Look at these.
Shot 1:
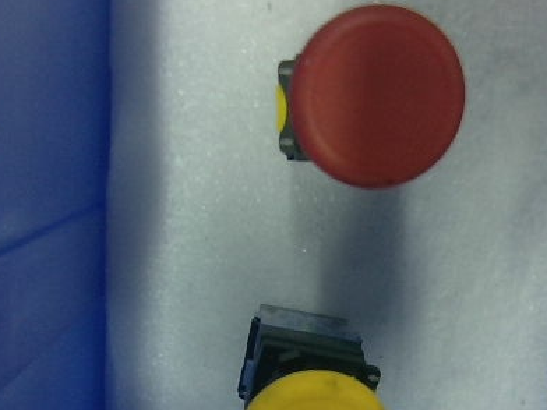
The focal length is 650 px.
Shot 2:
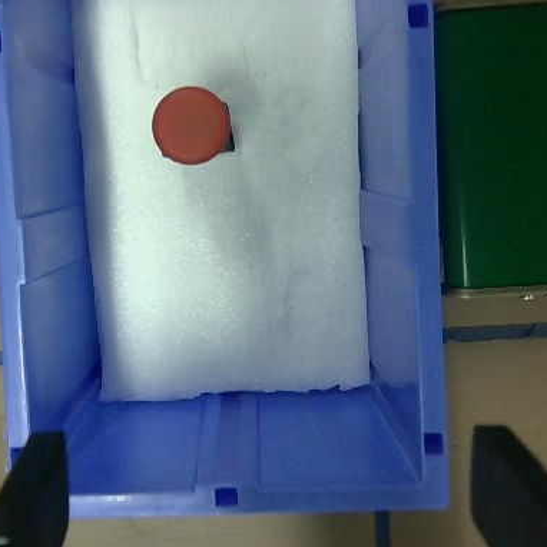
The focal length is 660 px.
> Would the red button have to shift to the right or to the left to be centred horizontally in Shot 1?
Left.
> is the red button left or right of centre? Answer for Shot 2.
Left.
